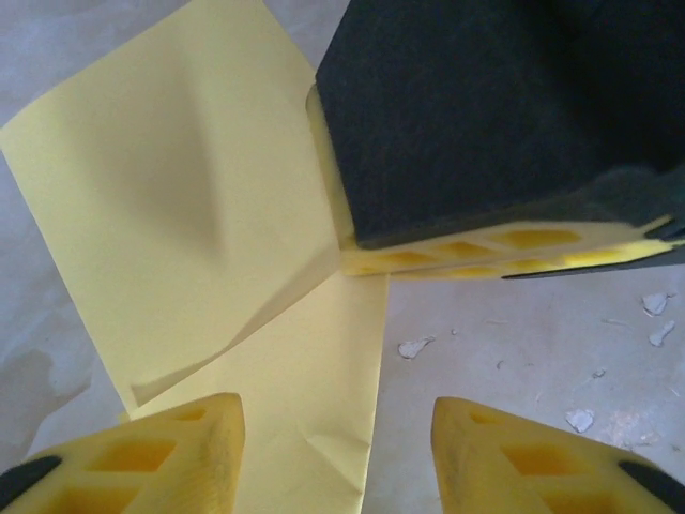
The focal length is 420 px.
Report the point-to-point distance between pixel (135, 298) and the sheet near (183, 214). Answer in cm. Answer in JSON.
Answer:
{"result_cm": 2.9}
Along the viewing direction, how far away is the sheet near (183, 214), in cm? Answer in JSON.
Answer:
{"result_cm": 12.8}
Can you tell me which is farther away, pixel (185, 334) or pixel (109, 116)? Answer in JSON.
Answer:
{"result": "pixel (109, 116)"}
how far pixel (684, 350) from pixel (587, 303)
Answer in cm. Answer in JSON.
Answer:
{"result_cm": 3.2}
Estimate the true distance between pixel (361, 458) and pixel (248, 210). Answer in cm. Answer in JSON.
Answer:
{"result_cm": 8.1}
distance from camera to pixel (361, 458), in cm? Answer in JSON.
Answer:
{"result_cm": 12.5}
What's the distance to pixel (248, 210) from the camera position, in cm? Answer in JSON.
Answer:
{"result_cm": 12.6}
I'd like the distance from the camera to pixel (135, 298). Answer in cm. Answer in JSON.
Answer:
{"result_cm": 12.4}
